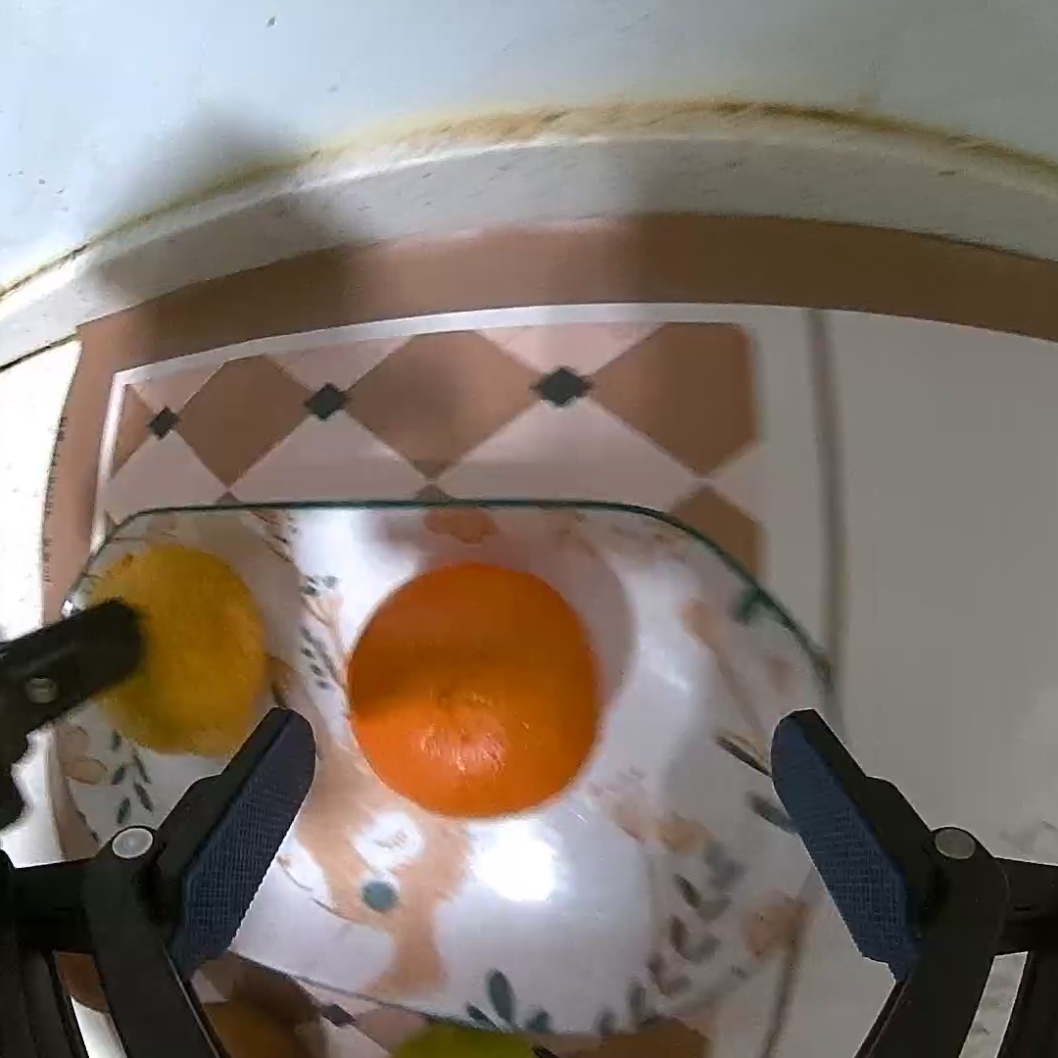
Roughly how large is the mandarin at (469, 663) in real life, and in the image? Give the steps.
True size ≈ 5.9 cm
Opposite edges: (458, 564), (486, 816)
Size in the image = sqrt((486 - 458)^2 + (816 - 564)^2) = 254 px
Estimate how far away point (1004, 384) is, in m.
0.16
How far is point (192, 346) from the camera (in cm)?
21.4
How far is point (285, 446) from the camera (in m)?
0.20
